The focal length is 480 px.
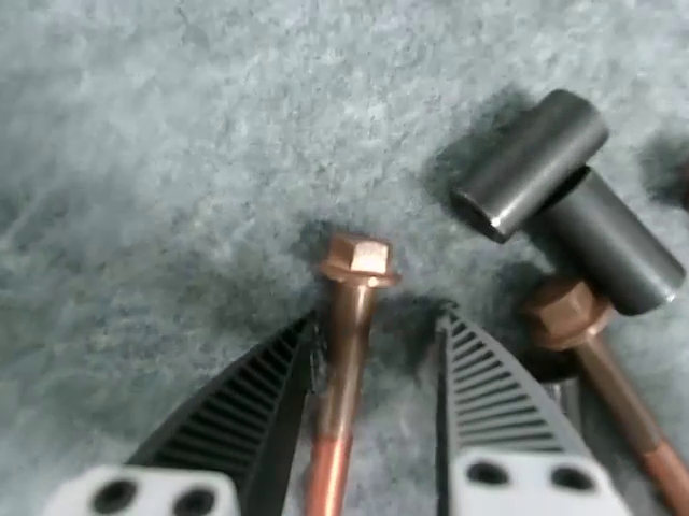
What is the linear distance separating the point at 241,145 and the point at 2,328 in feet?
0.239

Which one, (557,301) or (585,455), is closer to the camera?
(585,455)

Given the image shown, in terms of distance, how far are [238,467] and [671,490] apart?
0.349ft

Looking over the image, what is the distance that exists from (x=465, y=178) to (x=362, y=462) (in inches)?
2.88

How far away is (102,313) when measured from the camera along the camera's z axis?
4.66 inches

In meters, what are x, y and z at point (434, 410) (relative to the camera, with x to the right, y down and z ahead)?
(0.023, 0.038, 0.121)

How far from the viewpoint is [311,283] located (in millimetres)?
120

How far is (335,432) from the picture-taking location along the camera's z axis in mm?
114

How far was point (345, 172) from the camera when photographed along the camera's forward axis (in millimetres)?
120

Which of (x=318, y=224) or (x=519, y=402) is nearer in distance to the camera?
(x=519, y=402)

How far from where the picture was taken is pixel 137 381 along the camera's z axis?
119 mm

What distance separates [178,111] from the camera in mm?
119

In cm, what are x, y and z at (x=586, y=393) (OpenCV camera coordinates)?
(6.1, 3.4, 12.2)

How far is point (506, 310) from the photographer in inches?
4.76

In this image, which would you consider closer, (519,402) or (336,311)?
(519,402)

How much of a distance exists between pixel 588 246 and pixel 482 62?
0.051 metres

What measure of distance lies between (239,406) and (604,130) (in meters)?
0.097

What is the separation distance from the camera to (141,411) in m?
0.118

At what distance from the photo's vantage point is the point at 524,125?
0.358ft

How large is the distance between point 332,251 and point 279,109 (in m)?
0.039

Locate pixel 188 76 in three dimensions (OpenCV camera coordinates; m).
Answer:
(-0.038, -0.044, 0.119)
